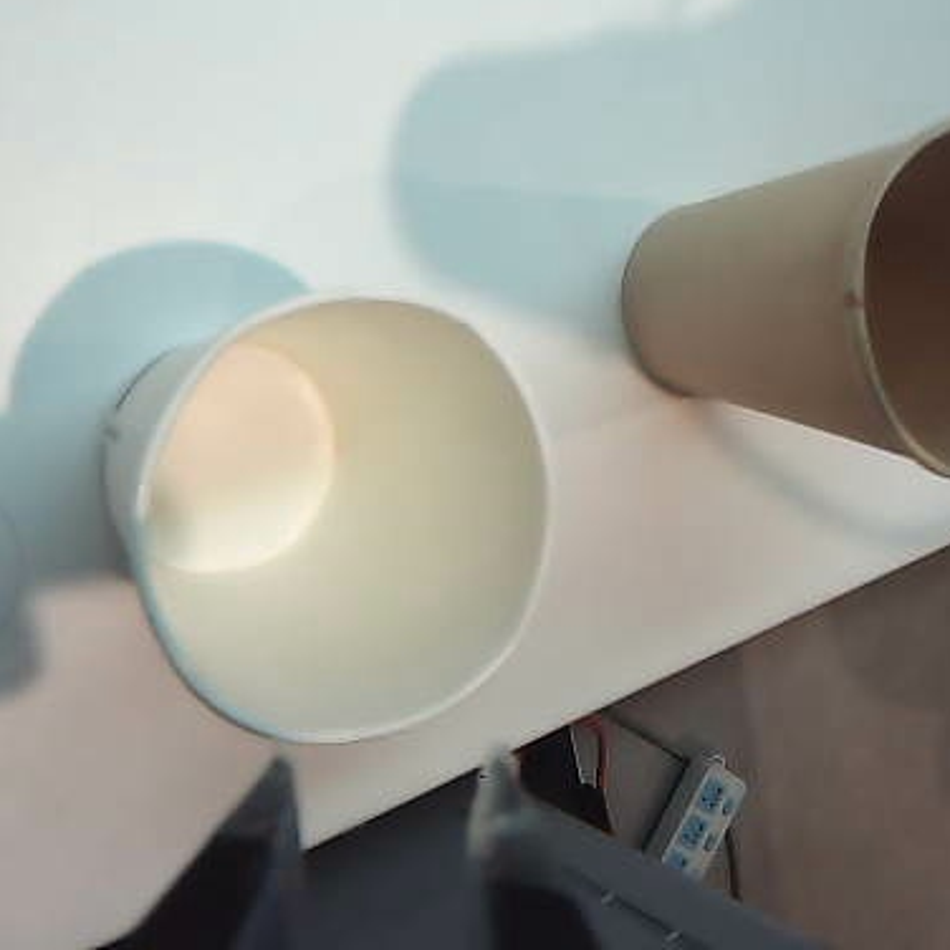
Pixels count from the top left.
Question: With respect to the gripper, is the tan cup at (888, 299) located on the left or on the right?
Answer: Pretty sure it's right.

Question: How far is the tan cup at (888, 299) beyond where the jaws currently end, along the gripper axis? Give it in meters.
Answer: Around 0.206 meters to go.

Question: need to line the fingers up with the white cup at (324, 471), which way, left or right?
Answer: Left, that's it.

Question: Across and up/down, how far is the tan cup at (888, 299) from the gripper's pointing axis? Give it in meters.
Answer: Go 0.109 meters right and 0.056 meters down.

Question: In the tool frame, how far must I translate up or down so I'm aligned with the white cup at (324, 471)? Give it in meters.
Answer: Shift 0.080 meters down.

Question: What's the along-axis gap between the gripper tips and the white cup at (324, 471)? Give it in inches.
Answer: Close to 6.3 inches.

